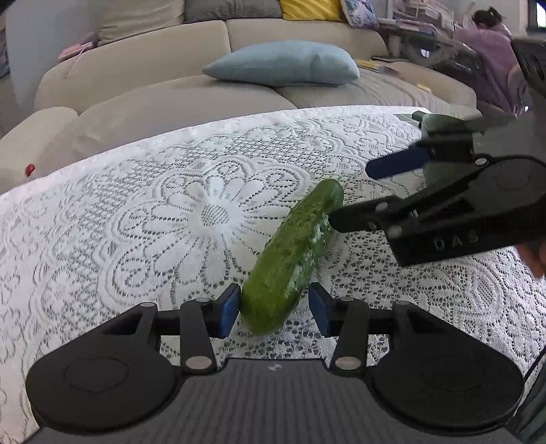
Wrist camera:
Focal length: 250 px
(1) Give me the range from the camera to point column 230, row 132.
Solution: 15.9 inches
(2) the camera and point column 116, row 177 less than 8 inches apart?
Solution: no
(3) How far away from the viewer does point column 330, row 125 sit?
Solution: 17.0 inches
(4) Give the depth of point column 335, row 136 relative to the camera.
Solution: 15.5 inches
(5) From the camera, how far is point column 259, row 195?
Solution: 10.8 inches
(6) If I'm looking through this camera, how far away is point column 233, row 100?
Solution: 21.6 inches
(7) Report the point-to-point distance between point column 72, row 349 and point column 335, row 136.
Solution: 16.7 inches
